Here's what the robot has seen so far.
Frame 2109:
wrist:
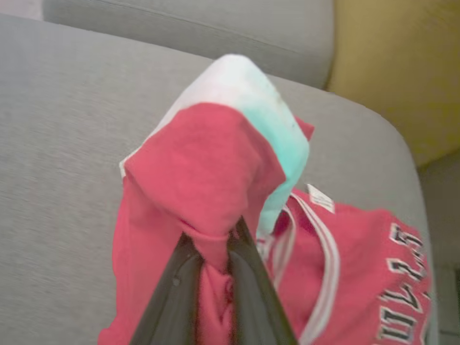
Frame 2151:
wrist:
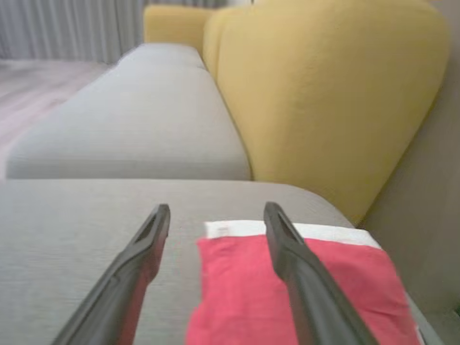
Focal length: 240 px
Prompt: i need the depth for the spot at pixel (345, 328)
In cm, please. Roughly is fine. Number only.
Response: 5

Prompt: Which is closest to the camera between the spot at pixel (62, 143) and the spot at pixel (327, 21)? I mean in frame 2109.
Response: spot at pixel (62, 143)

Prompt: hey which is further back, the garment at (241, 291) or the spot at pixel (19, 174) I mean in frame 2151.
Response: spot at pixel (19, 174)

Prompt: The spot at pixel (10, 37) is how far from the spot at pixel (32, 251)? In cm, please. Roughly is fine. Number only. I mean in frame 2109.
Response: 30

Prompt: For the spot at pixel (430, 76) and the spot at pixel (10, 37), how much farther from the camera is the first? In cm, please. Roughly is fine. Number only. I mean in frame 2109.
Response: 7

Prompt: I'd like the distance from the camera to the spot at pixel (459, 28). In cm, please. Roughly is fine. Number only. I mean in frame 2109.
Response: 32

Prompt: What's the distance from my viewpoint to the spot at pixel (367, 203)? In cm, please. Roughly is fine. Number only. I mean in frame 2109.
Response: 29

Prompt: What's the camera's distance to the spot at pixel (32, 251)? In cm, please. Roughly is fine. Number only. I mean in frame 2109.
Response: 18

